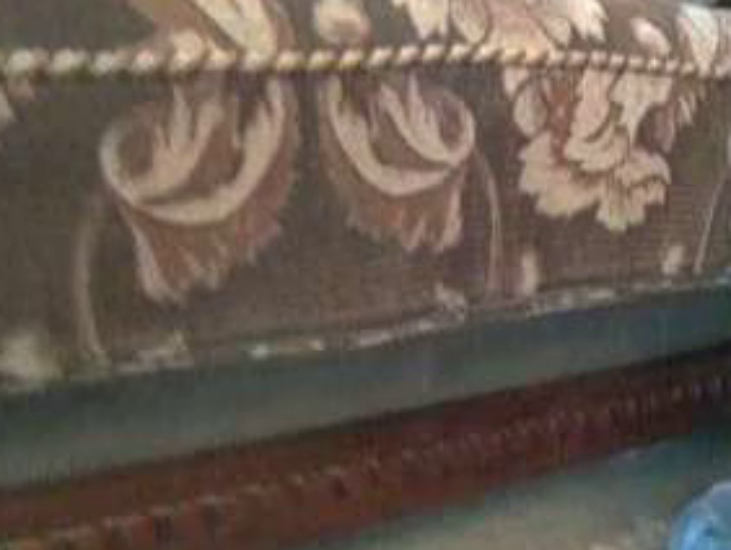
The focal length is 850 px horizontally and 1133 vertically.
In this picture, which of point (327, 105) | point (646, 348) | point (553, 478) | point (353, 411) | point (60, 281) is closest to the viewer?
point (60, 281)

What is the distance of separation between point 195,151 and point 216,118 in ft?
0.074

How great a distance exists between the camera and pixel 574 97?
0.741 metres

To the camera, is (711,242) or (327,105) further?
(711,242)

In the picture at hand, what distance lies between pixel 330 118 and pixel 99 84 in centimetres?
15.6

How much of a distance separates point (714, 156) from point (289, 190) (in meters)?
0.455

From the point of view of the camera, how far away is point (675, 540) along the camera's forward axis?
93.6cm

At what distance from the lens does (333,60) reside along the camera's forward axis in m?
0.642

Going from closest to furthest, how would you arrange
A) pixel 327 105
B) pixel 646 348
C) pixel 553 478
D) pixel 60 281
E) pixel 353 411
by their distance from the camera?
1. pixel 60 281
2. pixel 327 105
3. pixel 353 411
4. pixel 646 348
5. pixel 553 478

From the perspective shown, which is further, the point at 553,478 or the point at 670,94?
the point at 553,478

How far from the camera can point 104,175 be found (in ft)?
1.897

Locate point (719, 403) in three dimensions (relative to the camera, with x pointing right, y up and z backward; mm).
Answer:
(460, -123, -1034)

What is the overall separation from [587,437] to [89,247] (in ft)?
1.846

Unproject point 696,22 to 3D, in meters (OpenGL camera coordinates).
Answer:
(0.343, 0.197, -0.853)

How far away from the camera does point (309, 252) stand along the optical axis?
2.111 feet

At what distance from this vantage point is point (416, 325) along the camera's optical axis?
0.696 metres

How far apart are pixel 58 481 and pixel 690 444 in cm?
83.5

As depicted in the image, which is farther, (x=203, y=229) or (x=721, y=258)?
(x=721, y=258)

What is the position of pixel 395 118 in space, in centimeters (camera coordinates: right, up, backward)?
(2.6, 8.9, -66.3)

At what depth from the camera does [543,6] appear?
0.762m

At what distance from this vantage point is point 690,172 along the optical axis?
0.816m

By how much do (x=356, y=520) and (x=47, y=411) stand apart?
284mm

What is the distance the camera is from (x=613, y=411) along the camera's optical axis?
0.931 metres
